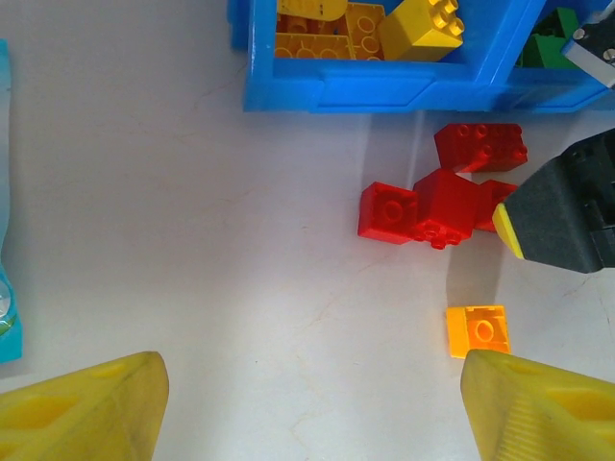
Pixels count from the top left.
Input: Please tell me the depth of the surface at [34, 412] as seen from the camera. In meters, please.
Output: 0.071 m
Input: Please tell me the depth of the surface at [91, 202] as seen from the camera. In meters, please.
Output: 0.211 m
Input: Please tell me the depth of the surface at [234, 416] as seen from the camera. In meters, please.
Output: 0.205 m
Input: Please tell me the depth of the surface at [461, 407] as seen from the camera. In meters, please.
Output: 0.242 m
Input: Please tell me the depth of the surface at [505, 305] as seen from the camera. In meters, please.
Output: 0.269 m
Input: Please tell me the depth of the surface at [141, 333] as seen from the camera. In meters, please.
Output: 0.202 m
